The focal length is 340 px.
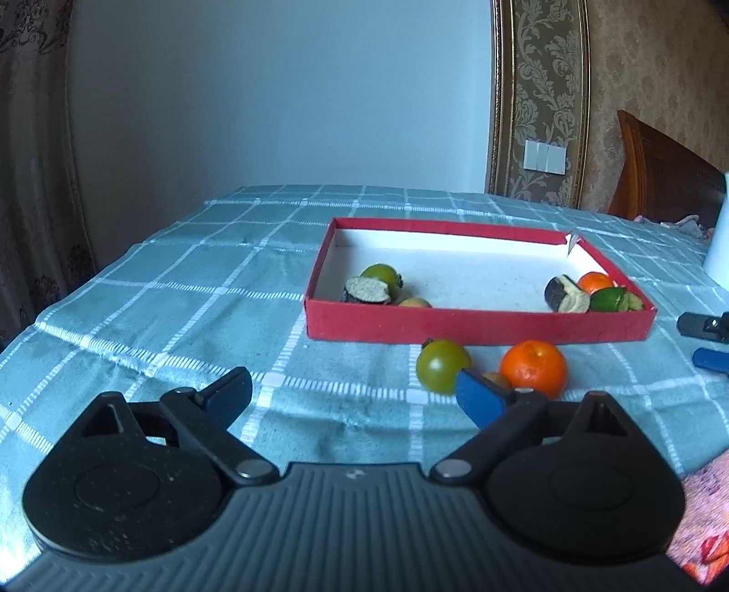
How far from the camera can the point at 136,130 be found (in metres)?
0.725

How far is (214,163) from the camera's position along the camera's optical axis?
32.27 inches

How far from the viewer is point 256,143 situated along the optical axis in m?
0.816

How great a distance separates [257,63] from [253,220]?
0.541 m

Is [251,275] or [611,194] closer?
[251,275]

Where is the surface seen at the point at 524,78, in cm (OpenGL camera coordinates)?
(48.5, 60.3, -74.6)

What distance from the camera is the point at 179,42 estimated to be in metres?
0.641

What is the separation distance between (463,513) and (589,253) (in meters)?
0.410

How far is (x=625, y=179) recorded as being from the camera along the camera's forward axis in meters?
0.915

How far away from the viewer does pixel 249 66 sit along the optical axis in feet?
2.351

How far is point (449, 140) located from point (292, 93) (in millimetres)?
450

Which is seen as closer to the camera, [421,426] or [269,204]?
[421,426]

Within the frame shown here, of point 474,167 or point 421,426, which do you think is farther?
point 474,167

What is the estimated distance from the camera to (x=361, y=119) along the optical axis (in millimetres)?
823

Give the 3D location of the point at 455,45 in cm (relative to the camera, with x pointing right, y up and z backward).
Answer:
(28.1, 67.9, -74.0)

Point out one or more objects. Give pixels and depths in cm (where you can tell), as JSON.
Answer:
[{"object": "green fruit", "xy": [381, 275], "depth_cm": 26.4}, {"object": "shallow red box", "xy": [478, 323], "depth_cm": 22.2}, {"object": "wooden headboard", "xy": [660, 173]}, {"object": "orange", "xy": [533, 367], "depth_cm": 17.3}, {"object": "lime", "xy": [608, 298], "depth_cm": 22.6}, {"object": "small yellowish fruit", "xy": [414, 302], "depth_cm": 23.6}]

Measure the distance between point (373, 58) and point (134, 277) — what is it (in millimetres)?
787

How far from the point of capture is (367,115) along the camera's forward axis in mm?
821
